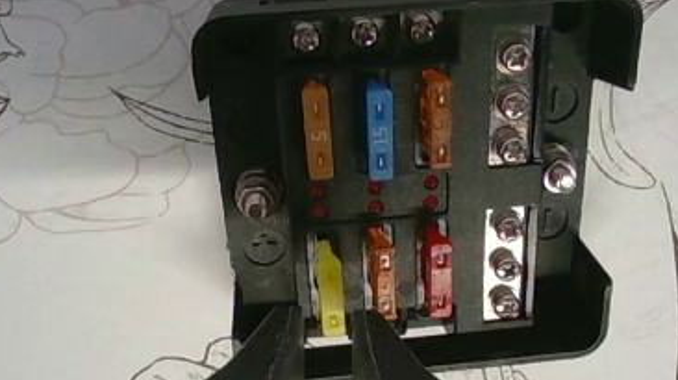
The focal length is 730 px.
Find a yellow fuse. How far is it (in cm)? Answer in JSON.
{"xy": [330, 295], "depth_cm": 16.2}
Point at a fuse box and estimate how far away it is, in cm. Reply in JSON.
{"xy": [401, 128], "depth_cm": 15.4}
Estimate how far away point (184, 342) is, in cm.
20.2
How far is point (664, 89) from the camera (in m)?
0.183
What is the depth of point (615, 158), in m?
0.189
